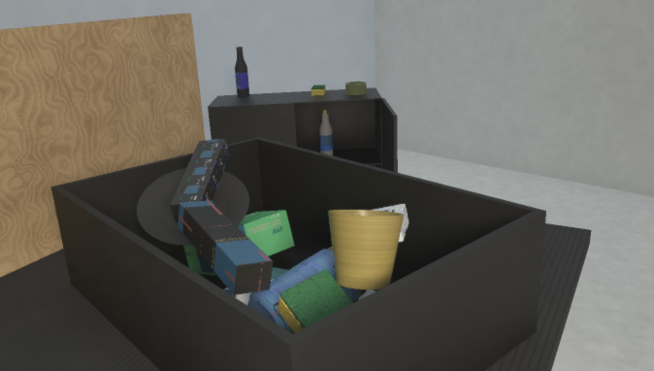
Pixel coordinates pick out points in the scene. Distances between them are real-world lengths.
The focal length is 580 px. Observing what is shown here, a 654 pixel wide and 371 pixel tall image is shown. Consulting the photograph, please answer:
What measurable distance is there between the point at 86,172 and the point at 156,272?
24.11 inches

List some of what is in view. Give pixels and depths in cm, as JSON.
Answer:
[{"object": "box", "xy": [202, 174], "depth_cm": 90.9}, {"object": "cup", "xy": [364, 247], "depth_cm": 61.9}]

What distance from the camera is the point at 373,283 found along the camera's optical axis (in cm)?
62.8

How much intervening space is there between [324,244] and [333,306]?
0.420 m

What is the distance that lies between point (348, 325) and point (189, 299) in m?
0.182

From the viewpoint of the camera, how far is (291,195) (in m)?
1.090

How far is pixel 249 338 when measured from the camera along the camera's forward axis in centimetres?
51.7

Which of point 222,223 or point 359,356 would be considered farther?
point 222,223

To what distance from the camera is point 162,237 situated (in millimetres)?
875

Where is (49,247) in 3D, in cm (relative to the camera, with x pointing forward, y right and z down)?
(111.2, -53.8, 12.0)

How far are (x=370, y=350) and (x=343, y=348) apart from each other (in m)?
0.037

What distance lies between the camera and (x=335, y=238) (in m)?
0.638

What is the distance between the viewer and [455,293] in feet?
2.025

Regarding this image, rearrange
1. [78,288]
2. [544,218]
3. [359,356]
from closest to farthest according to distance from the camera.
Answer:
[359,356]
[544,218]
[78,288]

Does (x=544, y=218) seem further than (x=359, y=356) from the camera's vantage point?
Yes

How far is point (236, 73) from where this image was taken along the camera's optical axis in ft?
8.888

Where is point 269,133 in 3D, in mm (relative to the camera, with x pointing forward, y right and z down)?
(2582, -258, -232)

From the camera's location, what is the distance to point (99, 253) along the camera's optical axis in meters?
0.789
